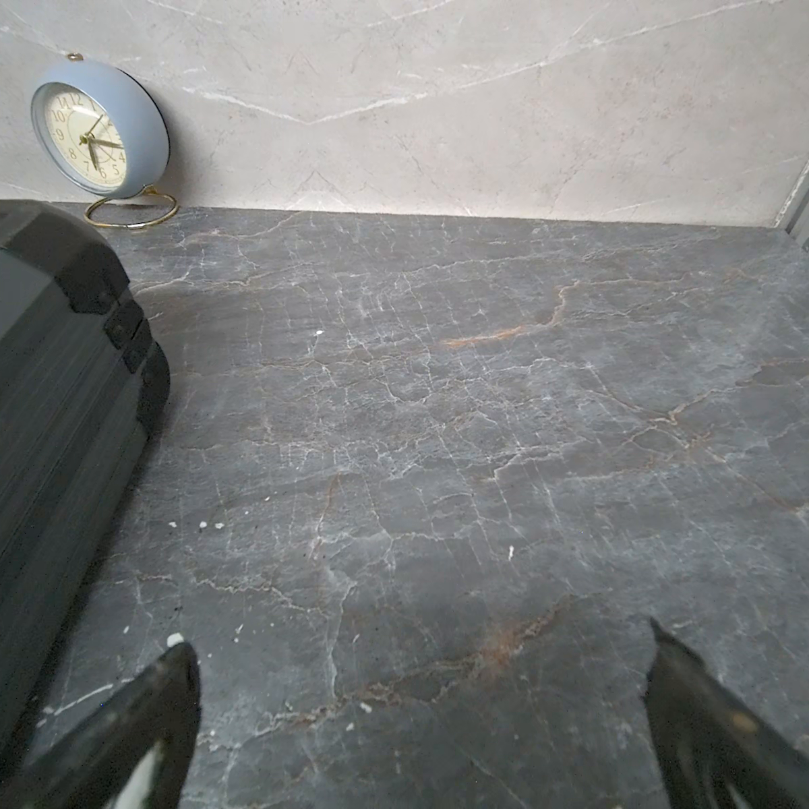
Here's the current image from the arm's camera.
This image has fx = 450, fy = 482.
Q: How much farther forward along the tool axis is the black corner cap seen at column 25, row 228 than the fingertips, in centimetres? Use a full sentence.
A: Only counting the approach direction, the black corner cap seen at column 25, row 228 is forward of the fingertip plane by 11.2 centimetres.
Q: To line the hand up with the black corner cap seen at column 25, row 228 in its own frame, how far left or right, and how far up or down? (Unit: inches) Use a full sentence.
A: The in-plane displacement from the gripper axis to the black corner cap seen at column 25, row 228 amounts to 5.9 inches left and 2.7 inches up.
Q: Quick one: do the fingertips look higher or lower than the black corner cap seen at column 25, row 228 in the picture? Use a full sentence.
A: In the picture, the fingertips appear lower than the black corner cap seen at column 25, row 228.
